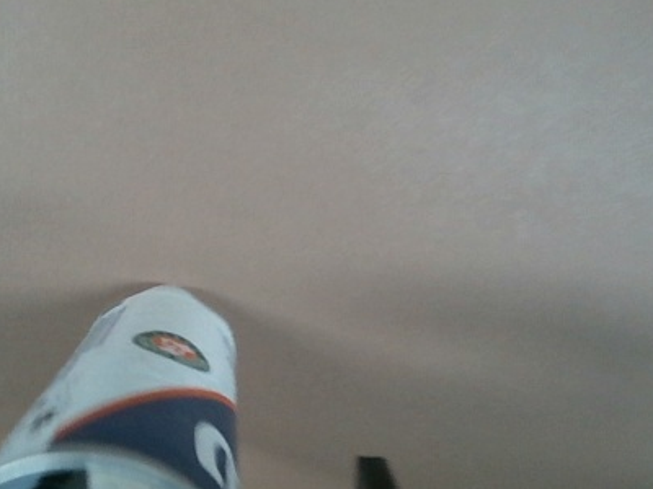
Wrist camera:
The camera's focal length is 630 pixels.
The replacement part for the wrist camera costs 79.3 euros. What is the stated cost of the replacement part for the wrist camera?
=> 79.3 euros
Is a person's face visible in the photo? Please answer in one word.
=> No
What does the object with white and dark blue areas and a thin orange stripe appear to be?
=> It appears to be a cylindrical container, such as a can.
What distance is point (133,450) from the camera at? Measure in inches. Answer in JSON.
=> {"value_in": 5.6}
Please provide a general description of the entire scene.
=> A printed cylindrical object enters from the lower left, in front of a plain beige-brown surface with soft shadows. A small, blurry dark shape is visible at the bottom edge, and the remainder of the view is empty.
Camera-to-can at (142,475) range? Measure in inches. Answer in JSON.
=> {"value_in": 5.5}
